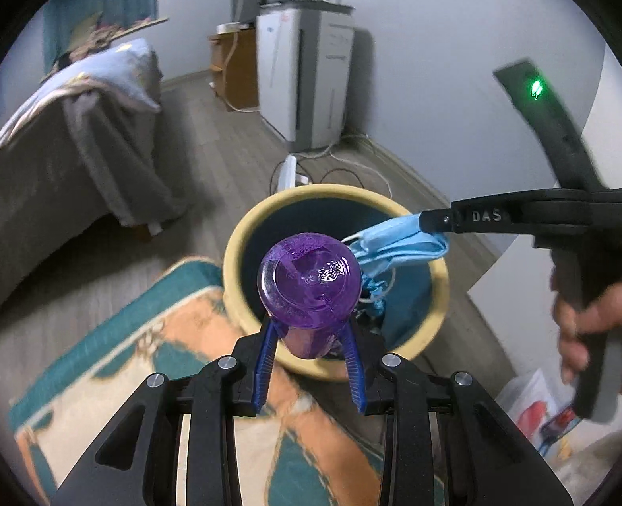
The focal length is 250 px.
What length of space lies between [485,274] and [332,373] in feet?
1.582

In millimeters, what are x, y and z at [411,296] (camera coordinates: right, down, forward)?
(137, 59, 312)

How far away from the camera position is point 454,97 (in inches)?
18.80

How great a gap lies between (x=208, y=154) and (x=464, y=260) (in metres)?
0.993

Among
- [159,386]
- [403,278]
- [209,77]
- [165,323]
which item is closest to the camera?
[159,386]

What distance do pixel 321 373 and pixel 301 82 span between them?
32.52 inches

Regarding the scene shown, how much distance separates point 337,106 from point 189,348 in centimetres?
90.8

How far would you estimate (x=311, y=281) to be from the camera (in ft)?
0.309

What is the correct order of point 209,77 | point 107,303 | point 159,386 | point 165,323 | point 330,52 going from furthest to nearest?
1. point 209,77
2. point 330,52
3. point 107,303
4. point 165,323
5. point 159,386

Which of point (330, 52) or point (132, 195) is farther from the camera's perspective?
point (330, 52)

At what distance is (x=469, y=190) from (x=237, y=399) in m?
0.726

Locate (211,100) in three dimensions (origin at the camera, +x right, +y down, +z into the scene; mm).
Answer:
(-690, -1053, 1358)

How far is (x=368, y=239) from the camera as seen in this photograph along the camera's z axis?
19.5 centimetres

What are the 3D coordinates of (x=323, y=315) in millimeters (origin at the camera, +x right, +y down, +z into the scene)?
(5, 23, 88)

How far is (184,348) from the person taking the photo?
0.701ft

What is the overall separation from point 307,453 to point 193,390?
165 mm

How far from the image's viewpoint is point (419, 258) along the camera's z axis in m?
0.186

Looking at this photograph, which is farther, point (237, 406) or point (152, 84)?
point (152, 84)

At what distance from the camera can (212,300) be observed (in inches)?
9.88

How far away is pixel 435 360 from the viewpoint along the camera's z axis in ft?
1.442

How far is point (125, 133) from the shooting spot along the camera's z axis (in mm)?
392

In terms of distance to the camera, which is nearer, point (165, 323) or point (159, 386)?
point (159, 386)

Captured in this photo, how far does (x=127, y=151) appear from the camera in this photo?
399mm
